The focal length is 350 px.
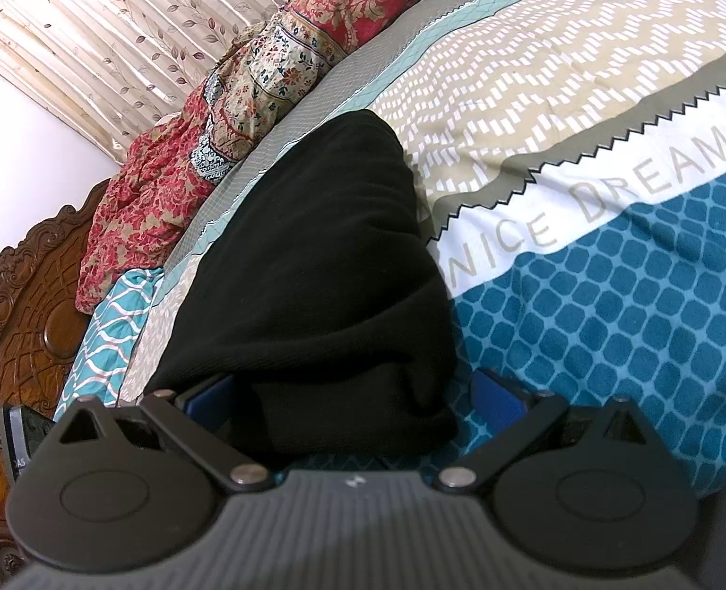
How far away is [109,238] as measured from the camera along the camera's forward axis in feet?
3.093

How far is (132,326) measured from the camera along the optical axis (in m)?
0.774

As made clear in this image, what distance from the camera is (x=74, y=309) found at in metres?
0.922

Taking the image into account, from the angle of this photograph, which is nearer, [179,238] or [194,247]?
[194,247]

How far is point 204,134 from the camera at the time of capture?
30.20 inches

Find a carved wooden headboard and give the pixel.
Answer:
[16,316]

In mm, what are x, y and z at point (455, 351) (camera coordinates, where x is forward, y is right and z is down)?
(136, 37, 23)

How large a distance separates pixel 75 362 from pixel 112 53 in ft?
4.138

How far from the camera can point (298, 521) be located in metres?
0.046

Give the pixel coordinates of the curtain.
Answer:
(77, 47)

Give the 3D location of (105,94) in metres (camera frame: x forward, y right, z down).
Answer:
(1.075, -1.149, -0.897)

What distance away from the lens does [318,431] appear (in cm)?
11.5

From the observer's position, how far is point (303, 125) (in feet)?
1.790

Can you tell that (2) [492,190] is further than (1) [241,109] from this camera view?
No

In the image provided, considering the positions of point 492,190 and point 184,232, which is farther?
point 184,232

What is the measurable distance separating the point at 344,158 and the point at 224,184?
2.162ft

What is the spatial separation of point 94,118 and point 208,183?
3.638 ft

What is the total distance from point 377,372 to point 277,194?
0.380 ft

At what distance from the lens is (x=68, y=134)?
3.660ft
